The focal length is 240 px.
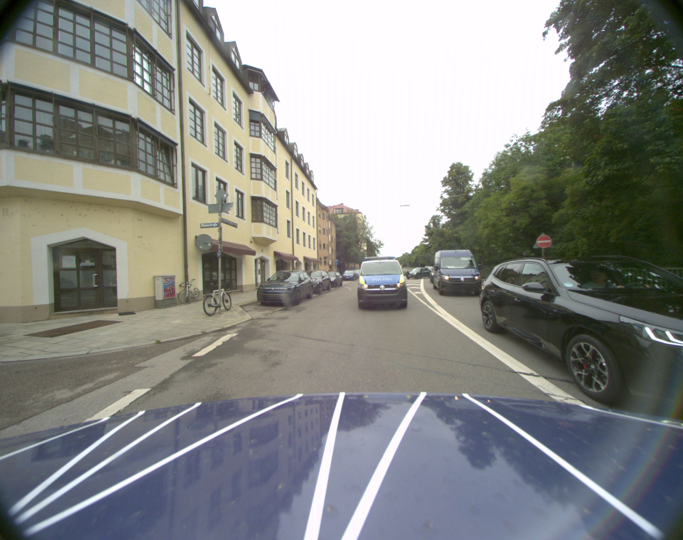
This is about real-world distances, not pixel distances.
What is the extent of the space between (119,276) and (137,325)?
2370 mm

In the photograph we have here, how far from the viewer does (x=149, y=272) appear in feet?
31.0

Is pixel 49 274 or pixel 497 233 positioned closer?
pixel 49 274

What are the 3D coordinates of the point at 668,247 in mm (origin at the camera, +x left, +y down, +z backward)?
(-16122, -1258, -11880)

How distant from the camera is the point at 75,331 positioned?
688cm

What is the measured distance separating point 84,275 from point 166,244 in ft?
9.02

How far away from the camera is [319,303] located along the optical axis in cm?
1240

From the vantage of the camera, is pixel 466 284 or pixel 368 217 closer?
pixel 466 284

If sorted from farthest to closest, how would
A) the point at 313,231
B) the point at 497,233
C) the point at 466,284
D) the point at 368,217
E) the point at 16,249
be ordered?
the point at 368,217
the point at 313,231
the point at 497,233
the point at 466,284
the point at 16,249

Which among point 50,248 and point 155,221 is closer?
point 50,248

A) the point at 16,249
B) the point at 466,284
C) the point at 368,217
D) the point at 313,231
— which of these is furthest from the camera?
the point at 368,217

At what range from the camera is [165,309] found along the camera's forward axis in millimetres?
9706

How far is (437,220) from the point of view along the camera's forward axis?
6896 centimetres

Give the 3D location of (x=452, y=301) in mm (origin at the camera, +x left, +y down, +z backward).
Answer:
(-5225, 1370, -11397)

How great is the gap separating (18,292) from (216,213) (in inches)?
239

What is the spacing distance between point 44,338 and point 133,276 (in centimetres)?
303

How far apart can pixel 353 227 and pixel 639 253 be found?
5509 centimetres

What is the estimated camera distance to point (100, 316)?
27.2 ft

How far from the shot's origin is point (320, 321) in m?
8.09

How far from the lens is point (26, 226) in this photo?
287 inches

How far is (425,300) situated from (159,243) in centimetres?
1210

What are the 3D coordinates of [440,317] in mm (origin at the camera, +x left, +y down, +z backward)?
(-3221, 1480, -7926)

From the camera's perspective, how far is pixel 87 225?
26.5 ft
